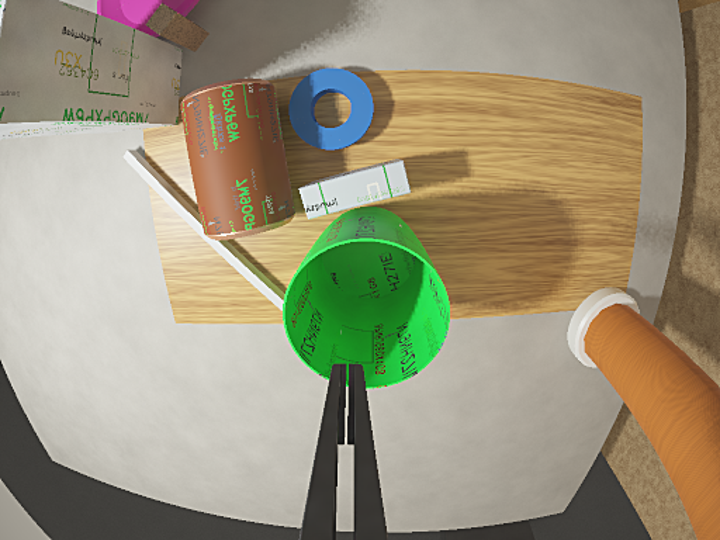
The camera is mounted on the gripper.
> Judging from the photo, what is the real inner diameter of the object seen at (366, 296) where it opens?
Roughly 4 inches
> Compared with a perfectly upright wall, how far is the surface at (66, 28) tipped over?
Roughly 0 degrees
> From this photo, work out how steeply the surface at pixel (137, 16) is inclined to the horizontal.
Roughly 2 degrees
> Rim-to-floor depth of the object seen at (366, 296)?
Roughly 5 inches
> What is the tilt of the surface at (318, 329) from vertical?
Roughly 1 degree
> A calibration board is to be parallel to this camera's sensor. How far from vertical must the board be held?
Roughly 71 degrees
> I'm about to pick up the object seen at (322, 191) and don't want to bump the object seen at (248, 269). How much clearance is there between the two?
Roughly 3 inches
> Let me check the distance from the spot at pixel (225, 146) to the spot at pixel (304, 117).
Roughly 3 inches
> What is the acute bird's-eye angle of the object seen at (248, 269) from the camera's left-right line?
Roughly 44 degrees
